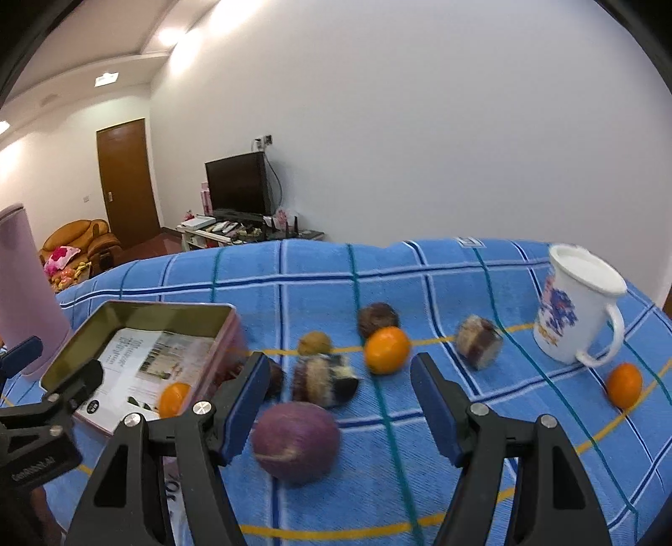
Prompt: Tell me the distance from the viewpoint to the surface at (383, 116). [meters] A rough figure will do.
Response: 1.04 m

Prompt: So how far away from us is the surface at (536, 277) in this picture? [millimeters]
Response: 262 mm

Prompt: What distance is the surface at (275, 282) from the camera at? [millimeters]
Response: 265 mm

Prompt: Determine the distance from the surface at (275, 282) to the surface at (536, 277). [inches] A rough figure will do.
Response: 13 in

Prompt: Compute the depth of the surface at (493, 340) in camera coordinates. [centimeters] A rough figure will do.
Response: 18 cm

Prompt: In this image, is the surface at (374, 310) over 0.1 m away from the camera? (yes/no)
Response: yes

